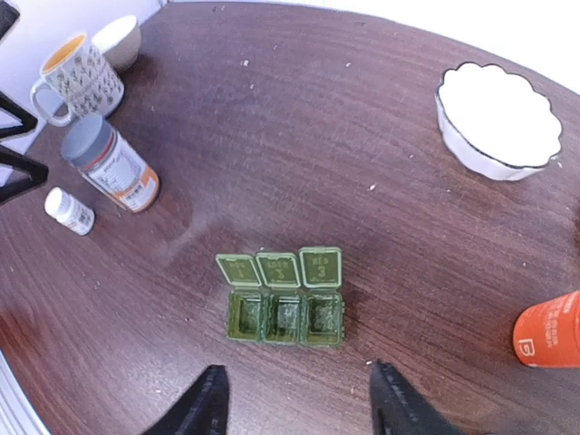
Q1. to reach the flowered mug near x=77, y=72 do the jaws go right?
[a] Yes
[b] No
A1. [b] No

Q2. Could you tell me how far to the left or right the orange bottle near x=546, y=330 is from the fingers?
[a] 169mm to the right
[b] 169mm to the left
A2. [a] 169mm to the right

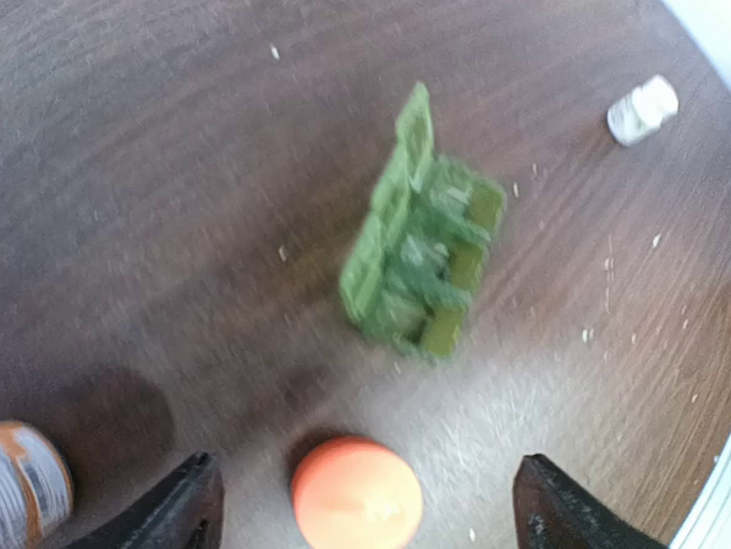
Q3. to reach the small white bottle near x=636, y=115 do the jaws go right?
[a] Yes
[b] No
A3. [a] Yes

